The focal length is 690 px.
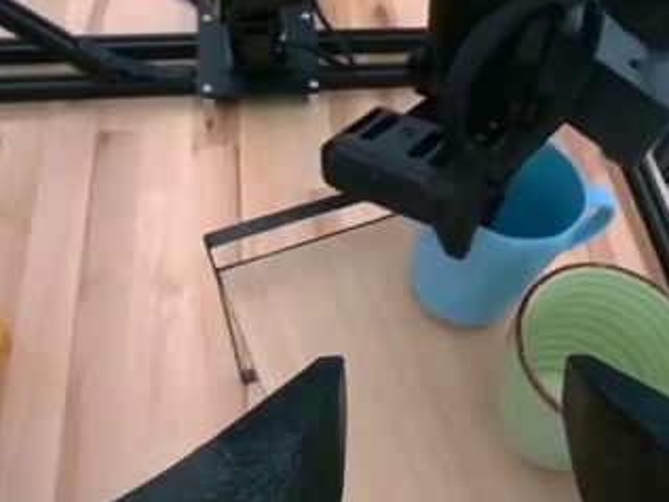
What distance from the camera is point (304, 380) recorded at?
94 mm

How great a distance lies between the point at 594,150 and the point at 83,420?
0.547 meters

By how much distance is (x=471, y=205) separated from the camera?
25.6cm

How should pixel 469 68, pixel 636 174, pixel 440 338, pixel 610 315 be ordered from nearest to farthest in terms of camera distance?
pixel 469 68 < pixel 610 315 < pixel 440 338 < pixel 636 174

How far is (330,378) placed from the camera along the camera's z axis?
9.7 cm

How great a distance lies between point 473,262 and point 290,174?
0.353 m

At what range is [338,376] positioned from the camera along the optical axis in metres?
0.098

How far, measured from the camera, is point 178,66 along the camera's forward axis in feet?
2.395

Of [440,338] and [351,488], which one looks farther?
[440,338]

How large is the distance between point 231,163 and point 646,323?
0.455m

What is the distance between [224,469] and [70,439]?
1.678 feet

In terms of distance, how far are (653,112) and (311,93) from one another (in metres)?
0.496

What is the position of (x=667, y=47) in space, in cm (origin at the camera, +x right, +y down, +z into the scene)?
(10.3, -6.3, 20.2)

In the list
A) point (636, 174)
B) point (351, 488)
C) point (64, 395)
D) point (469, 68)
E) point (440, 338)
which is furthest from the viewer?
point (636, 174)

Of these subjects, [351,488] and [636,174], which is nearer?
[351,488]

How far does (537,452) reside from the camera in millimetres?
352

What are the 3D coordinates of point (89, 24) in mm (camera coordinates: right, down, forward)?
(-271, -254, 793)

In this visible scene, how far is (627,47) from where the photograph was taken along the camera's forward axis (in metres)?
0.265

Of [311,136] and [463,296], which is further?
[311,136]

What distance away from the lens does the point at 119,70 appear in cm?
70.8

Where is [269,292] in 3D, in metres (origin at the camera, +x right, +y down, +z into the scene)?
(-0.040, 0.026, 0.436)

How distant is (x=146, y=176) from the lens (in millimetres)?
668

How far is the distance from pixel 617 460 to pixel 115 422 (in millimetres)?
509
